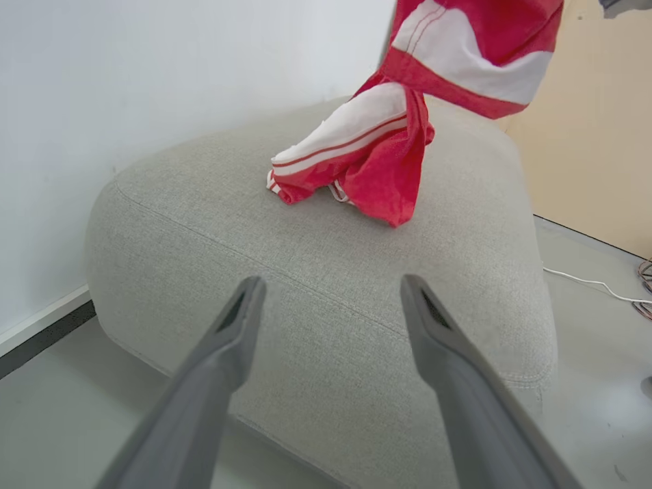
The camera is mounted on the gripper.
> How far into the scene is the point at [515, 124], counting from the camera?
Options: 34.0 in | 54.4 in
54.4 in
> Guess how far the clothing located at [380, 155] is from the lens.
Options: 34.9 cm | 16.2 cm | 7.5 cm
34.9 cm
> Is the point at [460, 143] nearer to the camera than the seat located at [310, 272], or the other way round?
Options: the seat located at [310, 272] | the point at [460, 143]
the seat located at [310, 272]
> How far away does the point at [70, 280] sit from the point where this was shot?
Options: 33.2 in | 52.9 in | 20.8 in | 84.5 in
20.8 in
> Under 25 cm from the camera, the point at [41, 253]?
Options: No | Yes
No
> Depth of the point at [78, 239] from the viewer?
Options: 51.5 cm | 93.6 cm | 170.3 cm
51.5 cm
